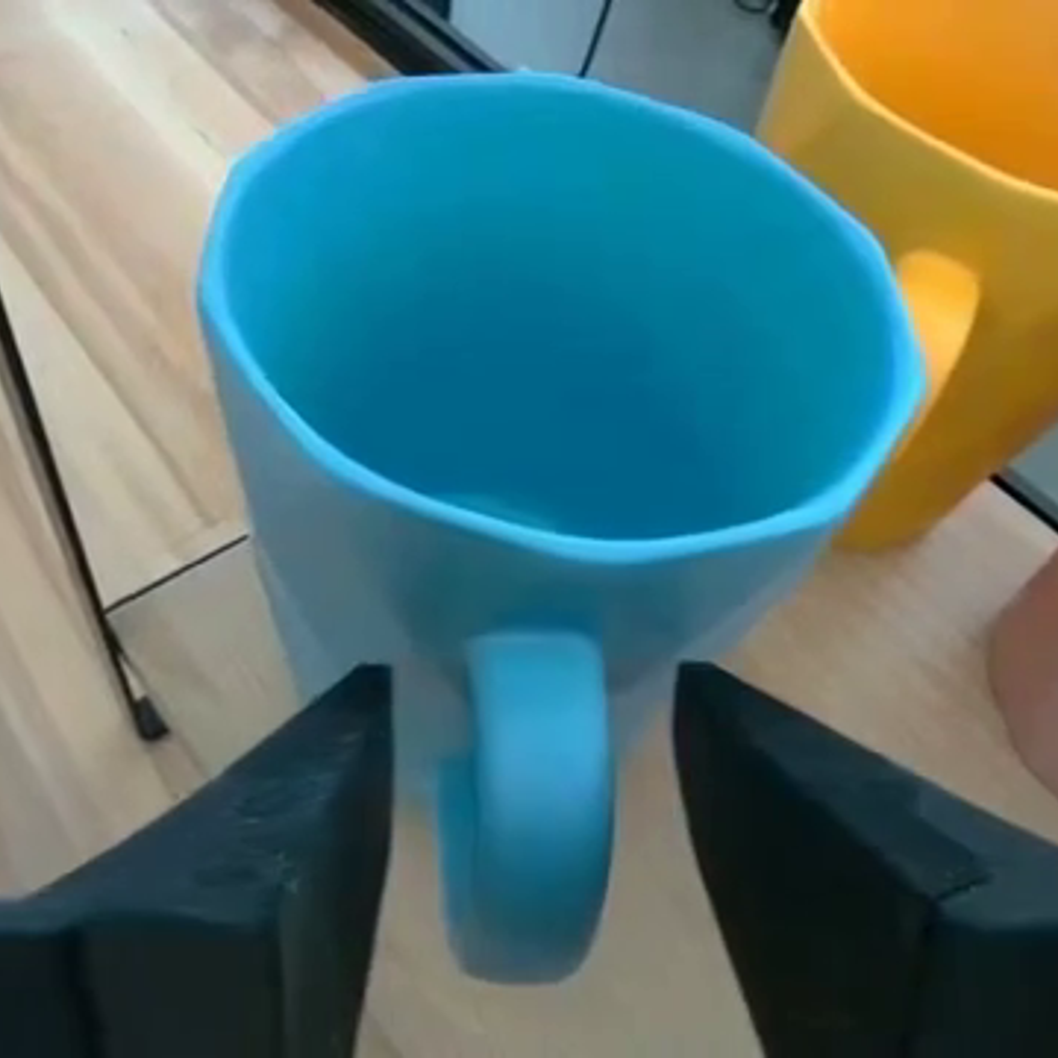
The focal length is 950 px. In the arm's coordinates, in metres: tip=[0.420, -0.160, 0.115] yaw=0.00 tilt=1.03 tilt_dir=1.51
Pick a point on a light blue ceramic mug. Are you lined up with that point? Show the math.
Light blue ceramic mug: at (548, 559)
Spot straight below the gripper: (549, 695)
Gap right in the image ≈ -0.004 m
Gap up in the image ≈ 0.002 m
Image right, in the arm's axes = (cos(yaw), sin(yaw)) = (cos(0.00), sin(0.00)) = (1.000, 0.000)
Image up, in the arm's axes = (-sin(yaw), cos(yaw)) = (0.000, 1.000)
Move = gap right * image right + gap up * image up = -0.004 * (1.000, 0.000) + 0.002 * (0.000, 1.000) = (-0.004, 0.002) m
Target = tip + move = (0.420, -0.160) + (-0.004, 0.002) = (0.416, -0.158) m
Length of the move = sqrt((-0.004)^2 + 0.002^2) = 0.004 m
Lined up (within 0.02 m)? 0.004 < 0.02, so yes
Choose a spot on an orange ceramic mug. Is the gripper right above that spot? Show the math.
Orange ceramic mug: at (1050, 204)
Spot straight below the gripper: (549, 695)
Gap right in the image ≈ 0.076 m
Gap up in the image ≈ 0.072 m
Image right, in the arm's axes = (cos(yaw), sin(yaw)) = (cos(0.00), sin(0.00)) = (1.000, 0.000)
Image up, in the arm's axes = (-sin(yaw), cos(yaw)) = (0.000, 1.000)
Move = gap right * image right + gap up * image up = 0.076 * (1.000, 0.000) + 0.072 * (0.000, 1.000) = (0.076, 0.072) m
Target = tip + move = (0.420, -0.160) + (0.076, 0.072) = (0.496, -0.088) m
Length of the move = sqrt(0.076^2 + 0.072^2) = 0.105 m
Lined up (within 0.02 m)? 0.105 >= 0.02, so no
